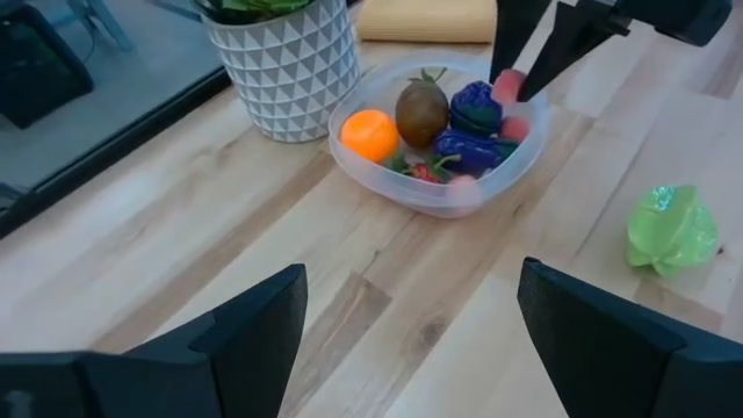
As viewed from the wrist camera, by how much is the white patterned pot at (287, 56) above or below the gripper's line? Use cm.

Up by 7.2cm

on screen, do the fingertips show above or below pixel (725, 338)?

Above

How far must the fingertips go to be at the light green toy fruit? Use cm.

22.1cm

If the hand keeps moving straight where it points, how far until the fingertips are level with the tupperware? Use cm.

16.5cm

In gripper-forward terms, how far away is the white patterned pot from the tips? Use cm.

25.3cm

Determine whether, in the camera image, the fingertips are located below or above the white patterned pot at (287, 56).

Below

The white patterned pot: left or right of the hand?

Left

